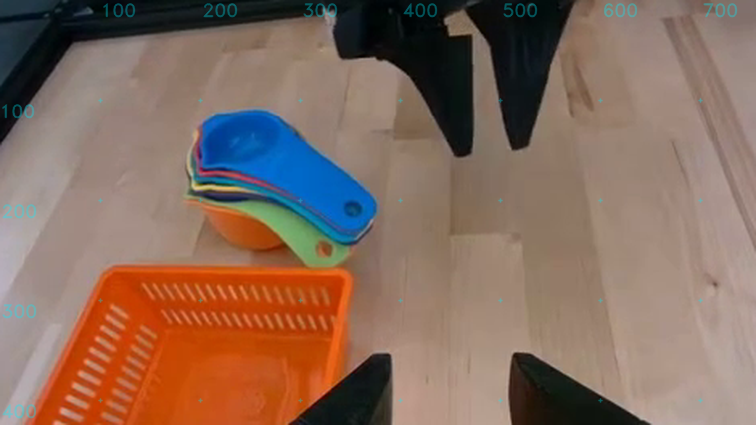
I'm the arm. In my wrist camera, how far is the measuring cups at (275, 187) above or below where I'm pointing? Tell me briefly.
Just 0.2 cm up.
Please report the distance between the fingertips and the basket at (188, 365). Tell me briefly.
26.1 cm.
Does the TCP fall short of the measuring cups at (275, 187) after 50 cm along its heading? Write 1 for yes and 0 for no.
0
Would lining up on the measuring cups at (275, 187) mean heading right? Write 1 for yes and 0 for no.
0
